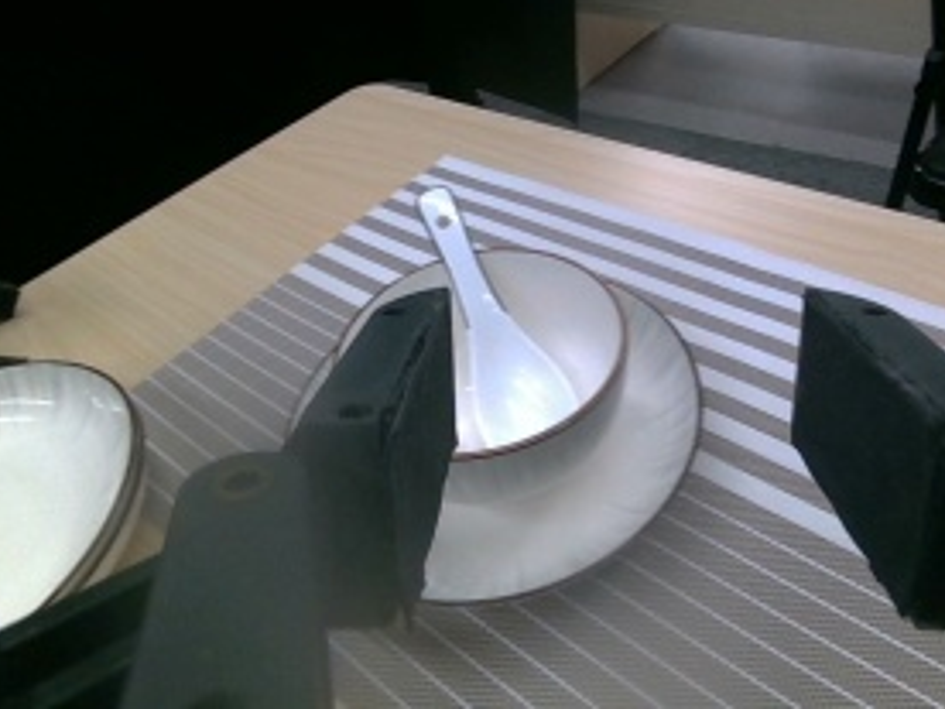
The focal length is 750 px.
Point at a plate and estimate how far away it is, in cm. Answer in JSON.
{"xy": [522, 542], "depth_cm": 29.5}
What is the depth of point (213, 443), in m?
0.369
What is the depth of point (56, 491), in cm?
34.5
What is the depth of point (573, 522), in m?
0.303
